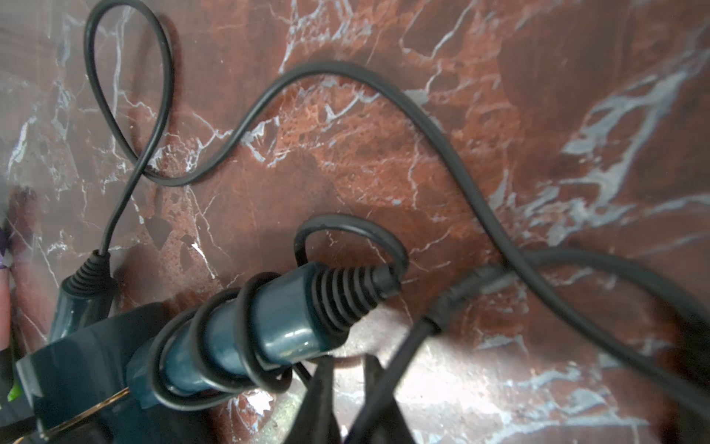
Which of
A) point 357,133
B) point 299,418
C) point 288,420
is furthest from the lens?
point 288,420

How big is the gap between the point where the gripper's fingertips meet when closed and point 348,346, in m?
0.03

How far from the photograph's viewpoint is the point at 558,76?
7.9 centimetres

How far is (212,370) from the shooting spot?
0.10 m

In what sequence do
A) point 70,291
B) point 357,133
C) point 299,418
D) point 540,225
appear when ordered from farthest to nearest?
point 70,291 → point 357,133 → point 540,225 → point 299,418

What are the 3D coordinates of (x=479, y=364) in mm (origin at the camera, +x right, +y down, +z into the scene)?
(53, 52, 99)

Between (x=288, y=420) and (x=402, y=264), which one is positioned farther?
(x=288, y=420)

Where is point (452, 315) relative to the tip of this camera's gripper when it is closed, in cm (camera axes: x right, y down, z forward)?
(4.2, -1.6, 0.5)

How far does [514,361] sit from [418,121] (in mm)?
92

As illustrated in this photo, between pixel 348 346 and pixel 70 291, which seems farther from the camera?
pixel 70 291

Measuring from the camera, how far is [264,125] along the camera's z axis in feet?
0.42

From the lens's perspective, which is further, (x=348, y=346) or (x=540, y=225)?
(x=348, y=346)

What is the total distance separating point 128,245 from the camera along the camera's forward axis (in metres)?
0.20

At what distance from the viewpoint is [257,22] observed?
0.403 ft

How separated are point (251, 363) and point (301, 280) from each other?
0.108 ft

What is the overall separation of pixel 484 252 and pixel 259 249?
4.38 inches

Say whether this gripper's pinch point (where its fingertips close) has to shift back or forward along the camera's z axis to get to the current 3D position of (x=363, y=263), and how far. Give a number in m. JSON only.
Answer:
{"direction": "forward", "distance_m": 0.020}

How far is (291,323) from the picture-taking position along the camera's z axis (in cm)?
8.5

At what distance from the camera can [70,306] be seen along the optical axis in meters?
0.19

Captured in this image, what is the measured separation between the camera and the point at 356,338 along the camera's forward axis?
0.12 m

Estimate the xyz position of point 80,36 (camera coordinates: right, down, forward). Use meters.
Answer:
(-0.206, -0.135, 0.192)

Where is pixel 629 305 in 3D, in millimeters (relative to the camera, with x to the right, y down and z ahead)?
(89, 24, 78)

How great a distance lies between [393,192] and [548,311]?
68 millimetres

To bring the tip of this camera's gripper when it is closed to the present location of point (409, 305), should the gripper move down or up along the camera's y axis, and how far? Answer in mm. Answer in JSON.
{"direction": "up", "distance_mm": 18}

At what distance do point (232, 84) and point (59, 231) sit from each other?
0.880ft

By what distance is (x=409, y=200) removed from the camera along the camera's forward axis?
0.336 feet

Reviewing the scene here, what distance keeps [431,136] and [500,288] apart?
59 millimetres
